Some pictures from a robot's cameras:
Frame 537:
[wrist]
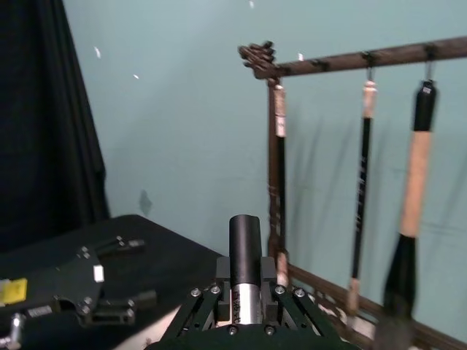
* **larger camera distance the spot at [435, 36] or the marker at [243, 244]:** spot at [435, 36]
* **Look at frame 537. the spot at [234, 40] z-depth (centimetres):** 46.6
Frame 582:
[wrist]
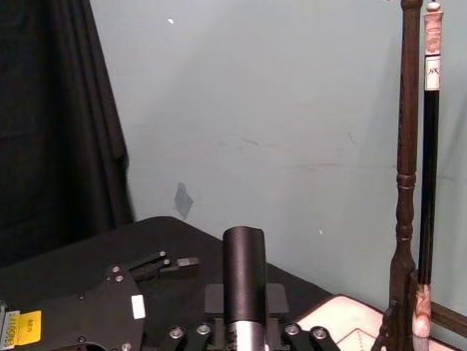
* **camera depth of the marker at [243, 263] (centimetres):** 16.5
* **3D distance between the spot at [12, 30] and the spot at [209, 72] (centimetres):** 49.2
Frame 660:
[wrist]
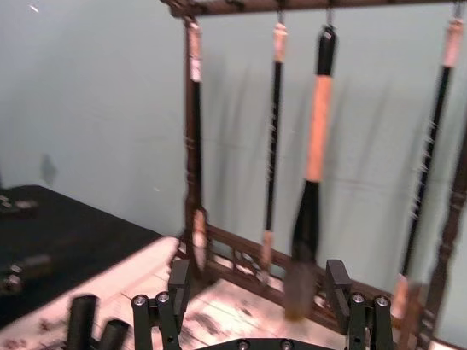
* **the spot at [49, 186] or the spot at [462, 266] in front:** spot at [462, 266]
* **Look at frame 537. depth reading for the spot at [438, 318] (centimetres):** 34.9
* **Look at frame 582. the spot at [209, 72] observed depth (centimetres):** 61.7
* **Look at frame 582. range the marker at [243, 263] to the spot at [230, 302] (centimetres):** 1.7
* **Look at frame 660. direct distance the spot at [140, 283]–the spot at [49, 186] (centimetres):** 54.9
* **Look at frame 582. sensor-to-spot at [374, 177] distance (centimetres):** 43.9
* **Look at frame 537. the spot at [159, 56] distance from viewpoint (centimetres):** 59.1
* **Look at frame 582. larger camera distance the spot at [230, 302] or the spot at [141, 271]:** spot at [141, 271]
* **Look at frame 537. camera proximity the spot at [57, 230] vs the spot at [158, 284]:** spot at [158, 284]
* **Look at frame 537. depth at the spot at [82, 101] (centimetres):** 85.4
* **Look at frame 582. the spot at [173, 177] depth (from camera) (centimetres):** 77.8
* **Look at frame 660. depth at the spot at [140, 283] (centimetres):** 48.2
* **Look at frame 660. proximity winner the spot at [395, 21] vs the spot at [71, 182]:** spot at [395, 21]
